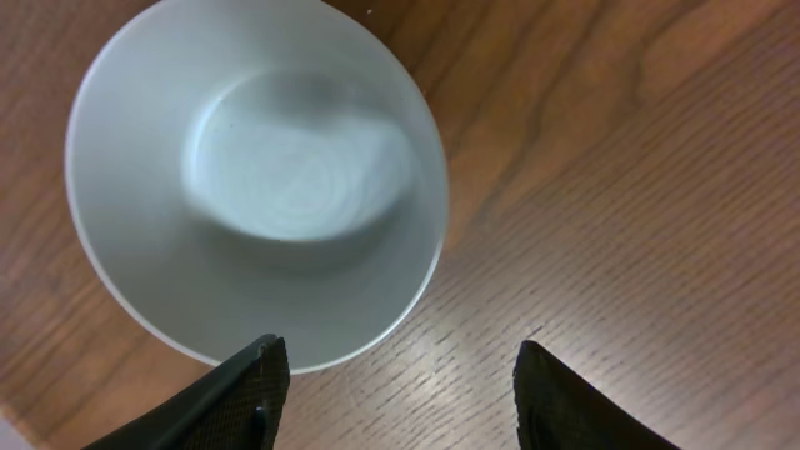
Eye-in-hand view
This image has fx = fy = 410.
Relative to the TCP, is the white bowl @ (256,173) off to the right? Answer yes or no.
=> no
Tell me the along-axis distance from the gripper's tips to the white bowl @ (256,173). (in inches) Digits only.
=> 4
